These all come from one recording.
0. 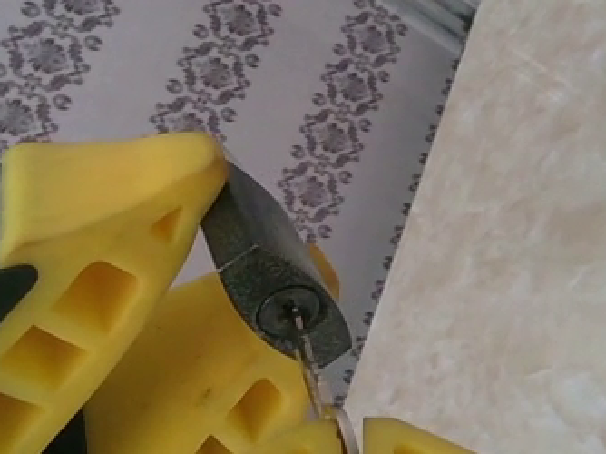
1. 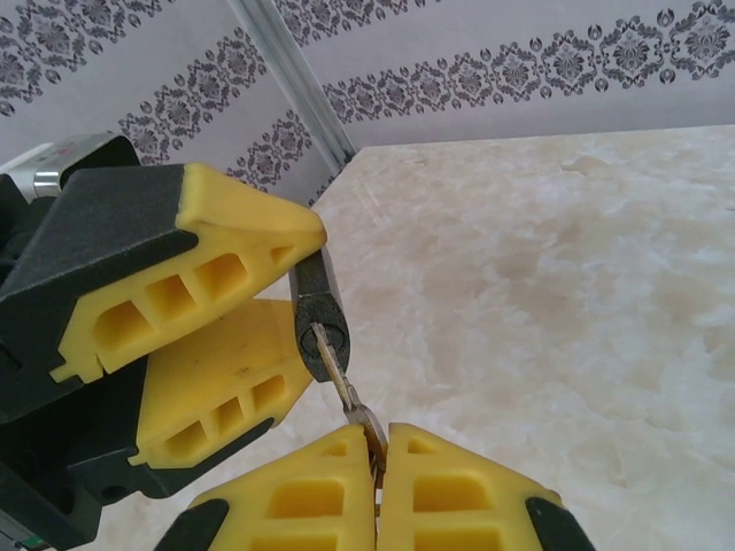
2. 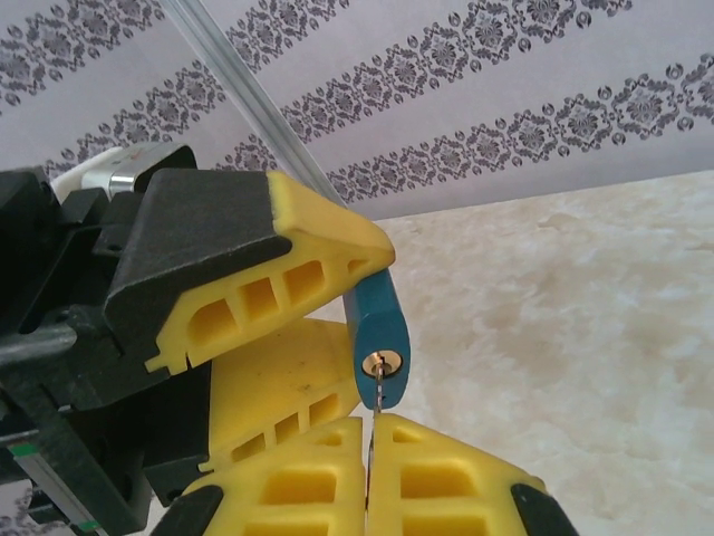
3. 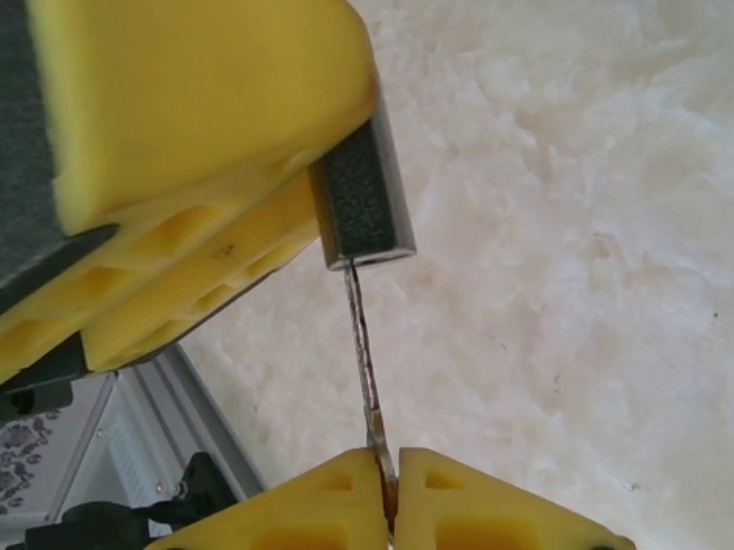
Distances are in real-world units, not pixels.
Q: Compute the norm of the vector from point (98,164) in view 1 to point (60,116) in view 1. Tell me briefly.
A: My estimate is 0.446 m.
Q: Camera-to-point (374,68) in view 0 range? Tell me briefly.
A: Maybe 0.743 m.
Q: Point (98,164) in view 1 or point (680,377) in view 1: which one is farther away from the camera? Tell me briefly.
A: The farther one is point (680,377) in view 1.
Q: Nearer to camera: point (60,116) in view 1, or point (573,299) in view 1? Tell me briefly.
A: Point (573,299) in view 1 is closer to the camera.
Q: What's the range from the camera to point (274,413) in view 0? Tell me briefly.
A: The camera is 0.140 m from point (274,413) in view 0.
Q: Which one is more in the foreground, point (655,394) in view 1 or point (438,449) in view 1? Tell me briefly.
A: Point (438,449) in view 1 is the nearer one.
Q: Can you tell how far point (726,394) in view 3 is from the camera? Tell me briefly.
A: Close to 0.250 m.
